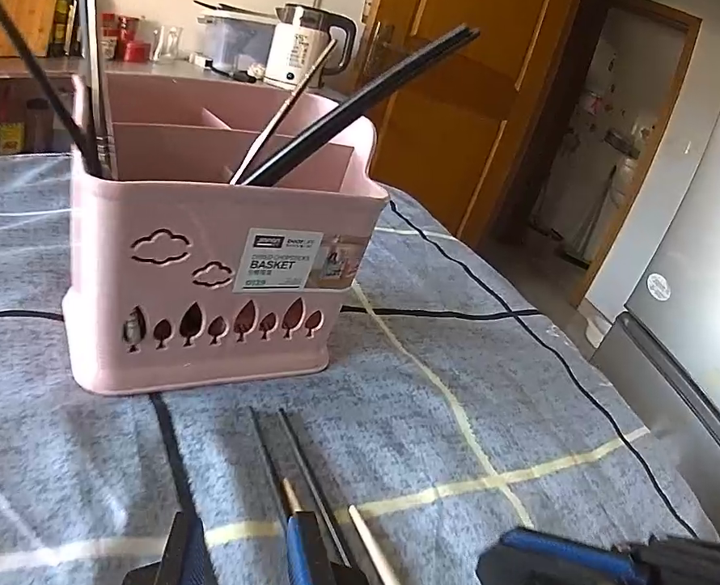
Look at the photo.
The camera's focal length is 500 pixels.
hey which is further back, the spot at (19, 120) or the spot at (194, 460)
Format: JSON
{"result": "spot at (19, 120)"}

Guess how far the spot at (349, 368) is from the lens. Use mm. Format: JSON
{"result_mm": 299}

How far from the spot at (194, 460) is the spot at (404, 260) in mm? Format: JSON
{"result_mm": 308}

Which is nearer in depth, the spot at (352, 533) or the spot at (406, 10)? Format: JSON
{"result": "spot at (352, 533)"}

